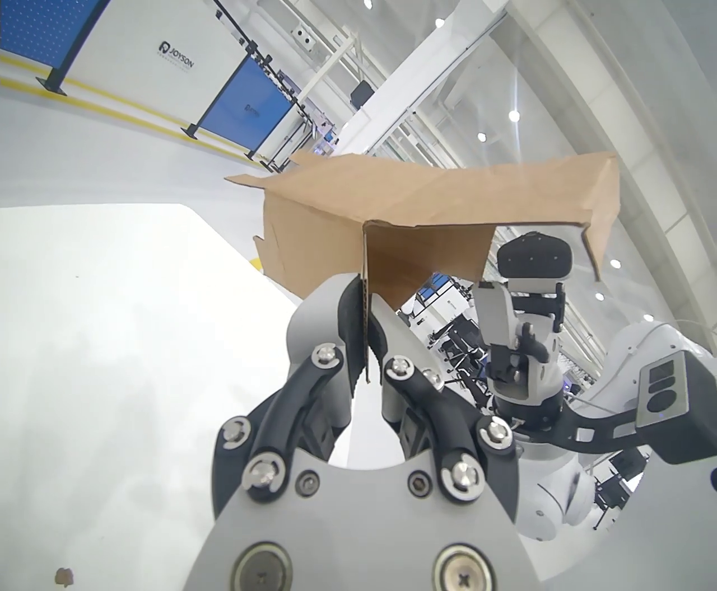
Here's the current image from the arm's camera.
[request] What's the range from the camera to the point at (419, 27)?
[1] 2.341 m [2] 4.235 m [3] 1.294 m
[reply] 2
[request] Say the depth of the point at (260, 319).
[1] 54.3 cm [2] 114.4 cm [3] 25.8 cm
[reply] 1
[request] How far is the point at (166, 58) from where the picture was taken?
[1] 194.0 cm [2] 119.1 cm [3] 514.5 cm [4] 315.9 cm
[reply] 1
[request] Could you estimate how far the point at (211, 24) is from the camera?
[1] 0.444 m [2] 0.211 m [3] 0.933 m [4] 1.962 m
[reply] 4
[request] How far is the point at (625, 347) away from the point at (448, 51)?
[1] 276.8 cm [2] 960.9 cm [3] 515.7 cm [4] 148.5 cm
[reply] 3
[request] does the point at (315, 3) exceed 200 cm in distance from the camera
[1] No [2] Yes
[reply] 2
